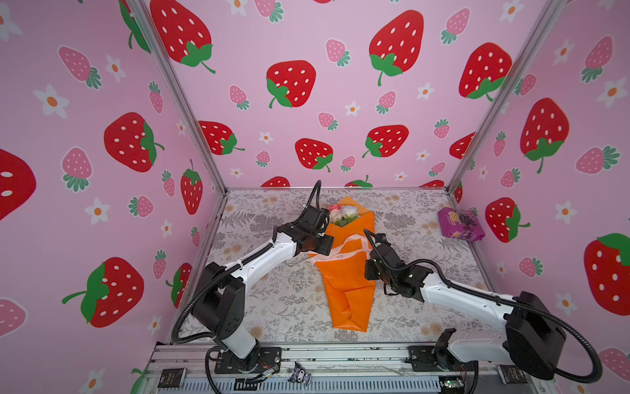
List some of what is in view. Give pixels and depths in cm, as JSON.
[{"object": "white blue fake rose", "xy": [349, 210], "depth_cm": 103.8}, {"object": "purple snack bag", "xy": [465, 225], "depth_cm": 102.5}]
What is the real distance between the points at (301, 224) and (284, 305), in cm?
36.1
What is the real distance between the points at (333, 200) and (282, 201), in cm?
25.4
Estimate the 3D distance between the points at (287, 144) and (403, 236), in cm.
66.2
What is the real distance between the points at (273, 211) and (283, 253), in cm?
59.7
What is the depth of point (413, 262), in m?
0.648
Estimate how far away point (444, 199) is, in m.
1.204
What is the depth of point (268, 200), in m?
1.198
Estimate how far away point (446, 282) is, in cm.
55.2
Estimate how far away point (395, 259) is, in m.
0.649
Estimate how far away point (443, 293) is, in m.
0.539
